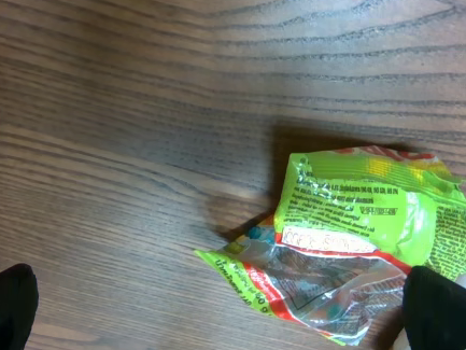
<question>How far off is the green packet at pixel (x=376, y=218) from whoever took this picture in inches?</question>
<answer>About 6.3 in</answer>
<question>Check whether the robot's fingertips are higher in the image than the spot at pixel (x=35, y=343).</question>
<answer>Yes</answer>
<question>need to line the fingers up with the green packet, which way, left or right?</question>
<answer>Right</answer>
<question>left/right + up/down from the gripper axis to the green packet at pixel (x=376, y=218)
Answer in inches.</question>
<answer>Right: 2.9 in, then down: 0.9 in</answer>
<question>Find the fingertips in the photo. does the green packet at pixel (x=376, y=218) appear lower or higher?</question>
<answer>Higher</answer>
